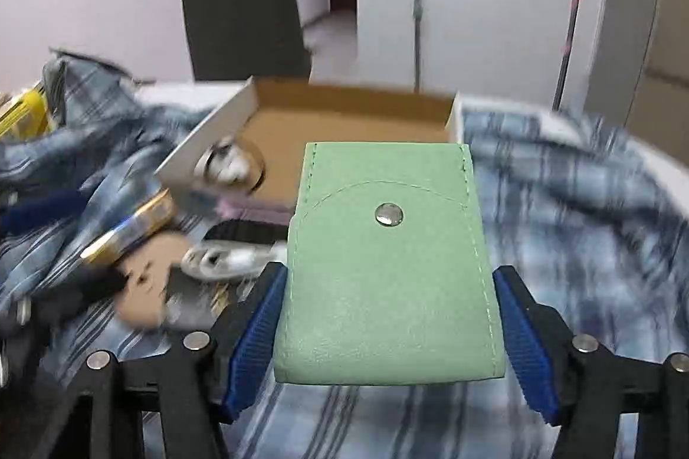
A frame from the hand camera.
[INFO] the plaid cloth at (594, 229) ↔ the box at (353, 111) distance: 27.6 cm.
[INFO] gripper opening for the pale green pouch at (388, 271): 6.8 cm.
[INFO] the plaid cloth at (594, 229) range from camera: 26.8 cm.
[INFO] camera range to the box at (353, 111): 39.9 cm.
